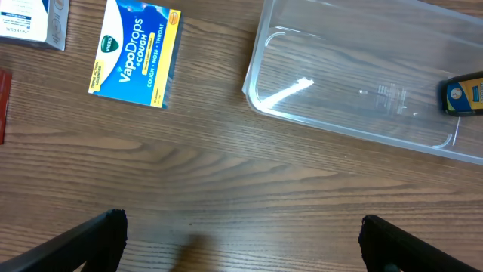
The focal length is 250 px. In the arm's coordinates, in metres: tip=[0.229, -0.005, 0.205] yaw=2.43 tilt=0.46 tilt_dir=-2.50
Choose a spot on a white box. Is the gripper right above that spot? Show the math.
White box: at (32, 18)
Where the gripper would land: (223, 161)
Offset right in the picture ≈ -0.199 m
Offset up in the picture ≈ 0.152 m
Picture right, in the arm's axes = (cos(yaw), sin(yaw)) = (cos(2.43), sin(2.43)) = (-0.757, 0.653)
Picture up, in the arm's axes = (-sin(yaw), cos(yaw)) = (-0.653, -0.757)
Move = offset right * picture right + offset up * picture up = -0.199 * (-0.757, 0.653) + 0.152 * (-0.653, -0.757) = (0.051, -0.245) m
Goal = tip + move = (0.229, -0.005) + (0.051, -0.245) = (0.280, -0.250) m
Length of the move = sqrt(0.051^2 + (-0.245)^2) = 0.250 m
Lined up (within 0.02 m)? 0.250 >= 0.02, so no
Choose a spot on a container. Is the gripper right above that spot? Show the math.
Container: at (355, 59)
Where the gripper would land: (223, 161)
Offset right in the picture ≈ 0.173 m
Offset up in the picture ≈ 0.135 m
Picture right, in the arm's axes = (cos(yaw), sin(yaw)) = (cos(2.43), sin(2.43)) = (-0.757, 0.653)
Picture up, in the arm's axes = (-sin(yaw), cos(yaw)) = (-0.653, -0.757)
Move = offset right * picture right + offset up * picture up = 0.173 * (-0.757, 0.653) + 0.135 * (-0.653, -0.757) = (-0.219, 0.011) m
Goal = tip + move = (0.229, -0.005) + (-0.219, 0.011) = (0.010, 0.006) m
Length of the move = sqrt((-0.219)^2 + 0.011^2) = 0.219 m
Lined up (within 0.02 m)? 0.219 >= 0.02, so no
